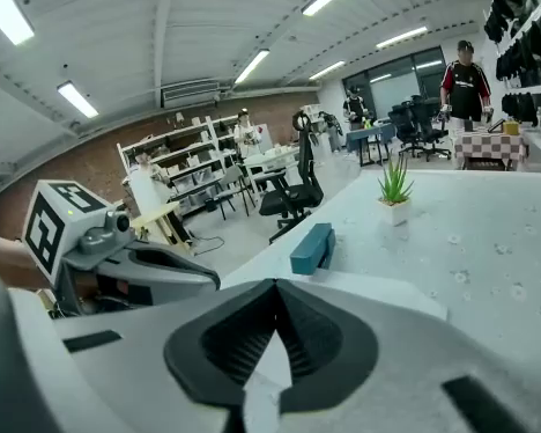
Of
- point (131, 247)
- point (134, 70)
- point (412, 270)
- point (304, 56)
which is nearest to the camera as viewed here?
point (131, 247)

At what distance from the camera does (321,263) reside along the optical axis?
0.257 metres

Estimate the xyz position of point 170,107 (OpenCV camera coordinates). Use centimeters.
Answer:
(-240.8, -252.0, 329.3)

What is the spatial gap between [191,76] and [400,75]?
545.0 centimetres

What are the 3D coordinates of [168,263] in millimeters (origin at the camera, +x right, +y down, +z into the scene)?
(-111, 53, 174)

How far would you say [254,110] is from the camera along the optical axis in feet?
13.744

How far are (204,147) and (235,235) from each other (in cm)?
256.2

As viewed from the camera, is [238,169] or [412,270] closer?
[412,270]

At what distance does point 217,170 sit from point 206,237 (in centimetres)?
204.6

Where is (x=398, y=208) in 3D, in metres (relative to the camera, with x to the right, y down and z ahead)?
(0.221, -0.008, 0.260)

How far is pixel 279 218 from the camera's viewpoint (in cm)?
231.1

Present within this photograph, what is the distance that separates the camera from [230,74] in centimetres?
323.8

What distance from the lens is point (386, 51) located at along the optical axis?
294.9 cm

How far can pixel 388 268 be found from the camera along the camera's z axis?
21.5 cm

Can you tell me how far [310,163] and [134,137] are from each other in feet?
13.521

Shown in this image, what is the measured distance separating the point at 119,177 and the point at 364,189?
15.203ft

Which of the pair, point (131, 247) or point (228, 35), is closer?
point (131, 247)

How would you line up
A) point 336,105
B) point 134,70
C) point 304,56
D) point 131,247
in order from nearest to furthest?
point 131,247 < point 134,70 < point 304,56 < point 336,105

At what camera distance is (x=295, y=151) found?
232.9 cm

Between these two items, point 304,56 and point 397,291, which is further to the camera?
point 304,56

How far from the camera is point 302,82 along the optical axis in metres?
4.360

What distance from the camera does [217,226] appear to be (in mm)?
2735

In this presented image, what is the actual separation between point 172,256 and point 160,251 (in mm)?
17
